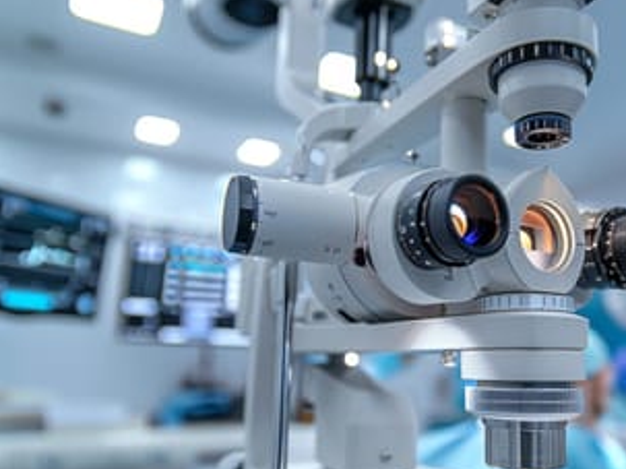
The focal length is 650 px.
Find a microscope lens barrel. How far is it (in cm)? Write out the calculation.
Pixel: (288, 220)
Opposite edges: (224, 209), (354, 230)
Size in the image = sqrt((354 - 224)^2 + (230 - 209)^2) = 132 px
Real size: about 8.0 cm
Distance from the camera = focal length * real size / size in the image = 650 * 8.0 / 132 = 39.4 cm
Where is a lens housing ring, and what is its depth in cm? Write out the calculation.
Pixel: (453, 222)
Opposite edges: (397, 238), (507, 207)
Size in the image = sqrt((507 - 397)^2 + (238 - 207)^2) = 114 px
Real size: about 6.4 cm
Distance from the camera = focal length * real size / size in the image = 650 * 6.4 / 114 = 36.5 cm
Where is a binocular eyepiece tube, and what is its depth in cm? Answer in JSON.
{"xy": [622, 248], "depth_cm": 39.8}
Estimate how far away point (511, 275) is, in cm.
38.8
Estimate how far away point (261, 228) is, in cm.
38.4
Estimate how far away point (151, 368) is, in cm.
144.1
